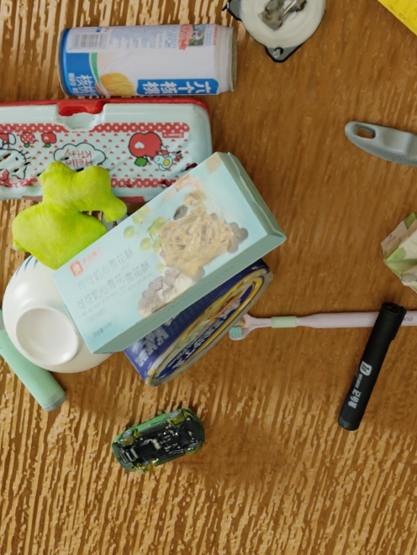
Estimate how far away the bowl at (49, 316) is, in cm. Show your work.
Opposite edges: (23, 260), (96, 366)
Actual size ≈ 11.3 cm
Apparent size = sqrt((96 - 23)^2 + (366 - 260)^2) = 129 px
Focal length ≈ 770 px
Depth = focal length * actual size / apparent size = 770 * 11.3 / 129 = 67.4 cm
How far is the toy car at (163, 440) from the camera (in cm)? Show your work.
Opposite edges: (114, 457), (201, 423)
Actual size ≈ 8.8 cm
Apparent size = sqrt((201 - 114)^2 + (457 - 423)^2) = 93 px
Depth = focal length * actual size / apparent size = 770 * 8.8 / 93 = 72.9 cm
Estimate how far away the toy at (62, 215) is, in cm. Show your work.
Opposite edges: (16, 250), (107, 170)
Actual size ≈ 9.7 cm
Apparent size = sqrt((107 - 16)^2 + (250 - 170)^2) = 121 px
Depth = focal length * actual size / apparent size = 770 * 9.7 / 121 = 61.7 cm
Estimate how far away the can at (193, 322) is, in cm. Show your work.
Opposite edges: (134, 369), (272, 276)
Actual size ≈ 14.0 cm
Apparent size = sqrt((272 - 134)^2 + (369 - 276)^2) = 166 px
Depth = focal length * actual size / apparent size = 770 * 14.0 / 166 = 64.9 cm
